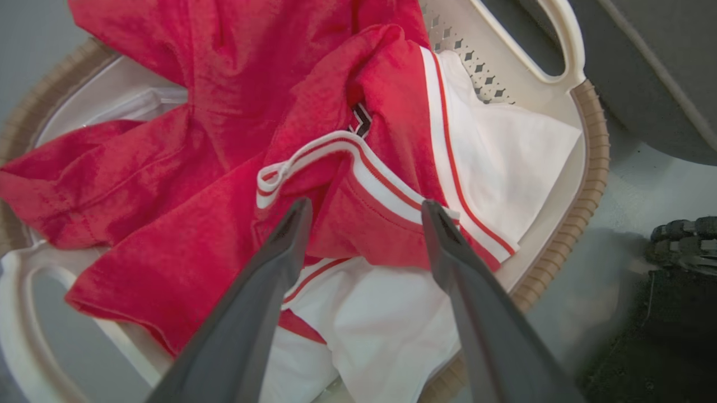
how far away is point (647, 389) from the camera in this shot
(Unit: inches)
roughly 8.6 inches
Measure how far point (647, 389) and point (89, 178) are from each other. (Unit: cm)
roughly 43.6 centimeters
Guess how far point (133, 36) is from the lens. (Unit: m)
roughly 0.121 meters
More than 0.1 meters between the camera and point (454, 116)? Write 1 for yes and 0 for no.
1
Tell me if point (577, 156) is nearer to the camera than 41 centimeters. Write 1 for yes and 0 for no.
1
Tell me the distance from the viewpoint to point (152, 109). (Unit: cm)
roughly 15.8 centimeters
